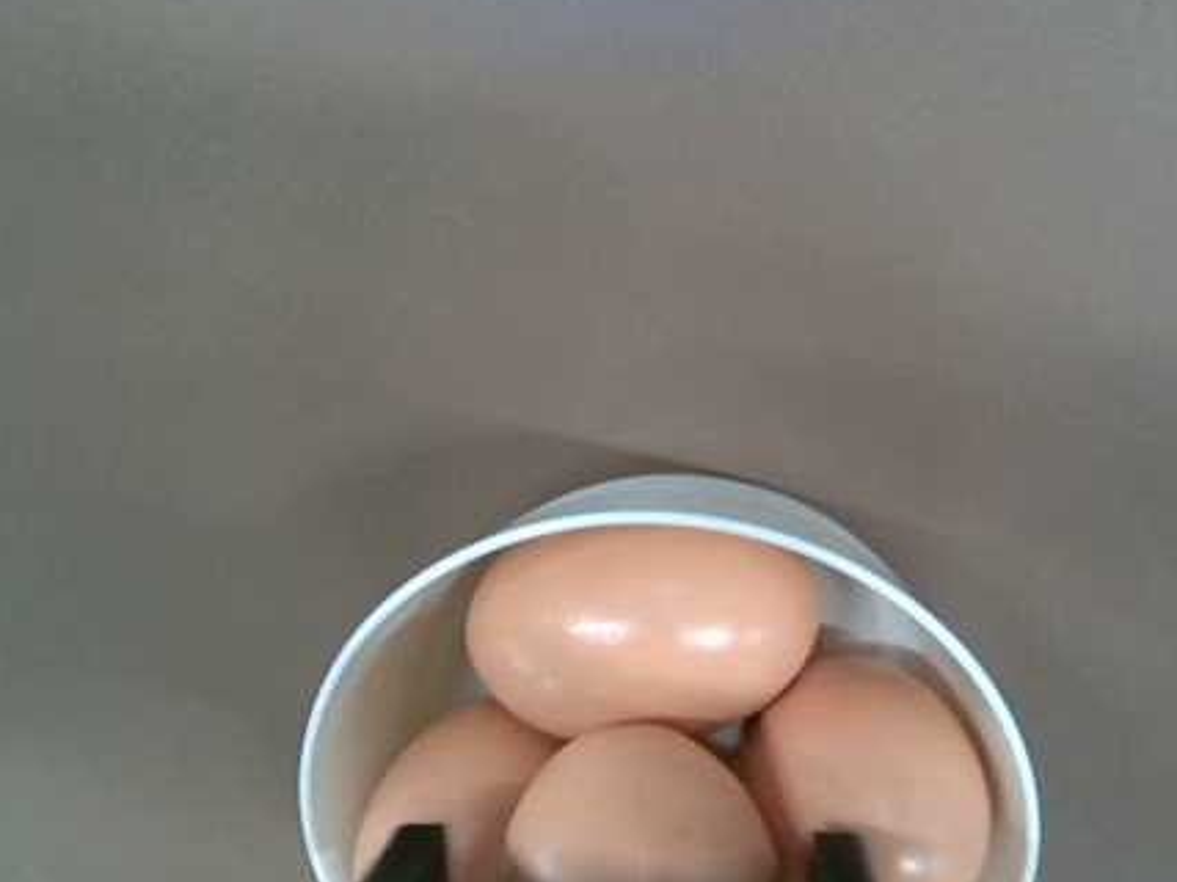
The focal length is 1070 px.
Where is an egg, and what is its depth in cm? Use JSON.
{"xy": [599, 627], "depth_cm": 16.6}
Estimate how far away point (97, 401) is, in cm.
20.2
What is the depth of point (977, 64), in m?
0.168
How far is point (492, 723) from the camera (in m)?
0.183
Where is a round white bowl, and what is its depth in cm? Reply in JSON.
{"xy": [398, 676], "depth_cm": 18.4}
